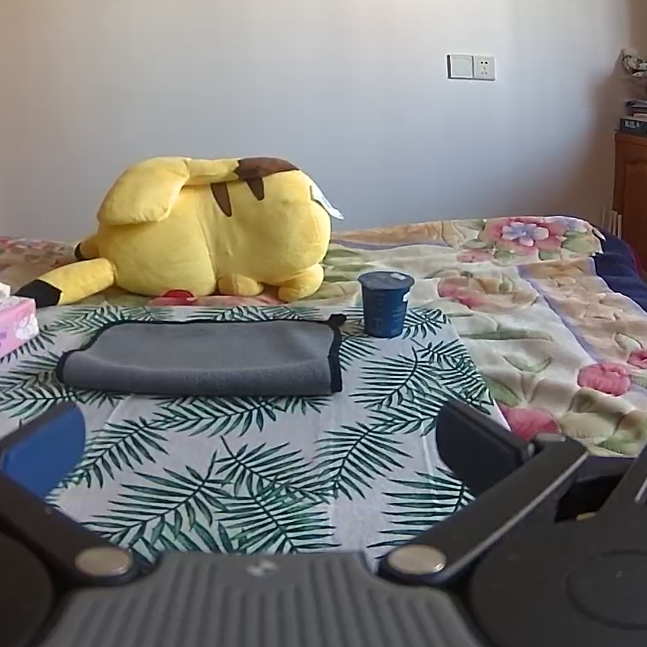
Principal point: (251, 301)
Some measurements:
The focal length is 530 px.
Q: Please provide the camera-relative position of the yellow plush toy as an (x, y, z) triple in inches, using the convention x forward, y left, z up.
A: (30.9, 3.7, 3.2)
Q: x, y, z in inches of the dark blue cup relative to the camera (x forward, y left, z up)?
A: (22.5, -5.3, -0.5)
